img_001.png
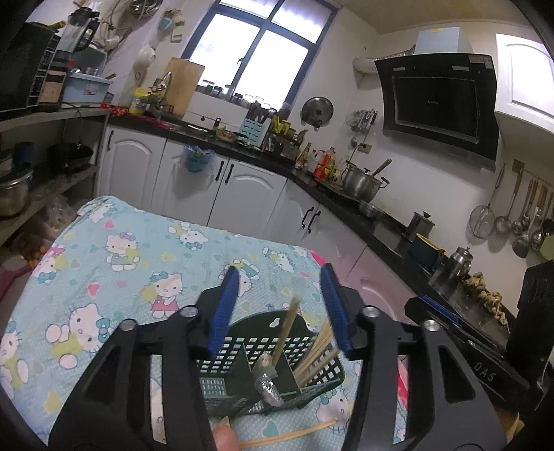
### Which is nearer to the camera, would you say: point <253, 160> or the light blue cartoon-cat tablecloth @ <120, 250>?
the light blue cartoon-cat tablecloth @ <120, 250>

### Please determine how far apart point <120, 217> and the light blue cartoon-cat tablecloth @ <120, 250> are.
13.3 cm

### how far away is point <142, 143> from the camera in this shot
103.6 cm

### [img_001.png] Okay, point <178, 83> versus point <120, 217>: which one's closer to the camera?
point <120, 217>

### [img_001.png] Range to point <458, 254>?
62.3 cm

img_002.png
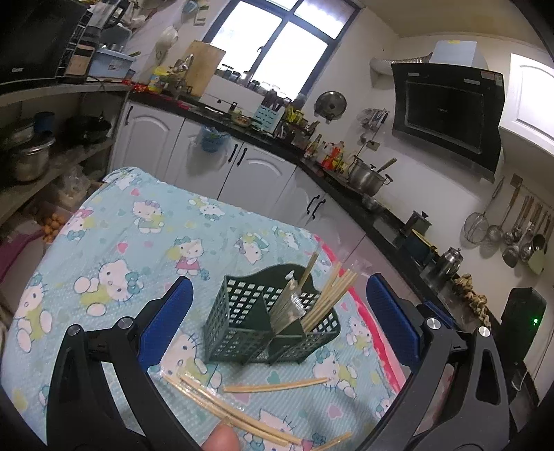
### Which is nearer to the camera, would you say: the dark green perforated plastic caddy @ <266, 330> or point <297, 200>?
the dark green perforated plastic caddy @ <266, 330>

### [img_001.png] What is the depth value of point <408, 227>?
95.5 cm

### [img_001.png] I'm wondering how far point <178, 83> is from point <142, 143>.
70.5 cm

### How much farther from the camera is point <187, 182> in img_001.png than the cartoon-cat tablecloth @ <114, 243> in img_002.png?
90.7 cm

